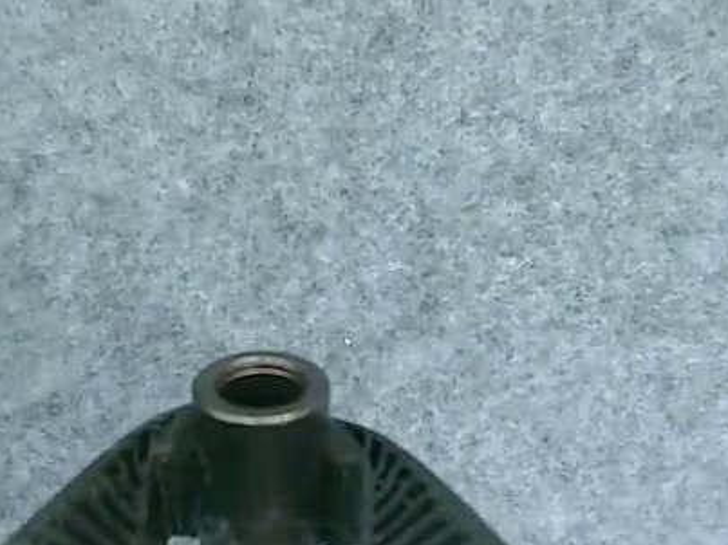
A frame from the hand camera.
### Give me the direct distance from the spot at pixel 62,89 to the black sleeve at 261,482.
9.5 cm

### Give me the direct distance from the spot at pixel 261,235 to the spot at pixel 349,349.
2.8 cm

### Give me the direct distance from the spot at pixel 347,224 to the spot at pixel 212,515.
6.8 cm

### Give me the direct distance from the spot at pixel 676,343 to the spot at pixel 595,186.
3.4 cm

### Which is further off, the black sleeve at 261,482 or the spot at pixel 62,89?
the spot at pixel 62,89

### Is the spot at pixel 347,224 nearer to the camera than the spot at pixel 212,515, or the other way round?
the spot at pixel 212,515

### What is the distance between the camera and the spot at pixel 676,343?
16.3 cm

